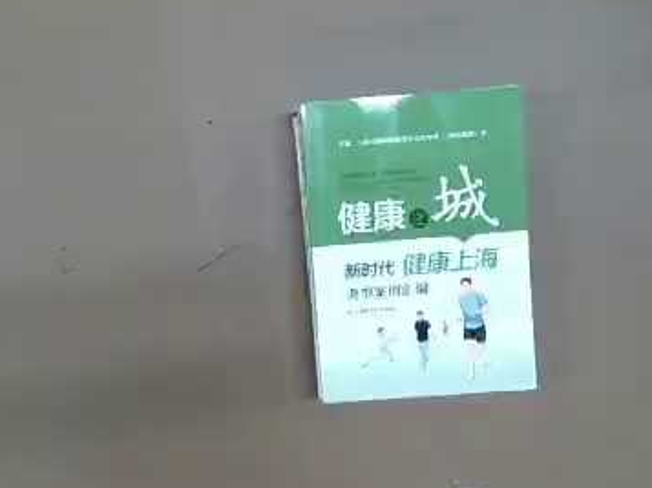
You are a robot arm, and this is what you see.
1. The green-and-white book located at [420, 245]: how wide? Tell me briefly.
The width across the green-and-white book located at [420, 245] works out to 17.5 cm.
